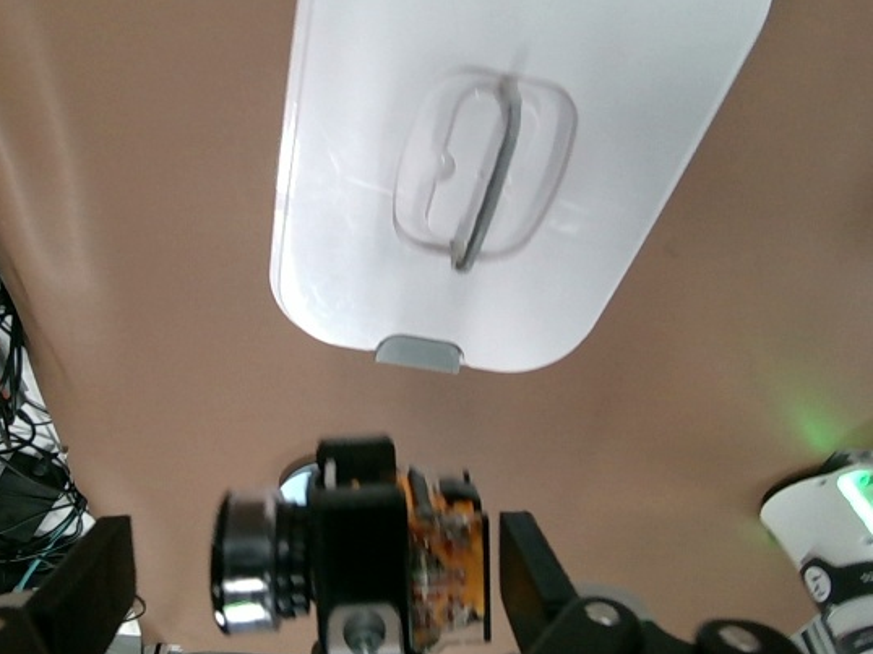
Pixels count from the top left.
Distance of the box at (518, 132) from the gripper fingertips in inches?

9.3 in

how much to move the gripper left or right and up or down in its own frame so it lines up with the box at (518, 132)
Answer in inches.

3.8 in right, 5.0 in up

